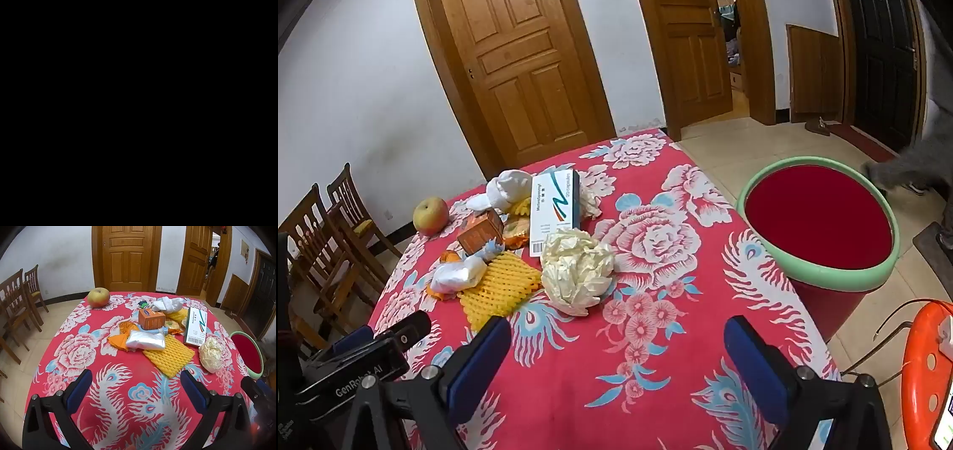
the apple at x=98, y=297 vs the orange box at x=151, y=319, which is further away
apple
Tell me the distance from the camera to the red flowered tablecloth at x=81, y=336. I need it in centimetres.
23.5
Which is nearer in depth, the crumpled cream paper ball at x=211, y=355 or the white medicine carton at x=196, y=327?
crumpled cream paper ball
Please estimate how far the point at x=210, y=293 lies from the red flowered tablecloth at x=81, y=336. I need it in centimetres.
246.1
Which lies at the greater depth: the point at x=91, y=397 or the point at x=57, y=351?
point at x=57, y=351
what is distance of the point at x=103, y=293 to the camera
I need it in centimetres.
29.5
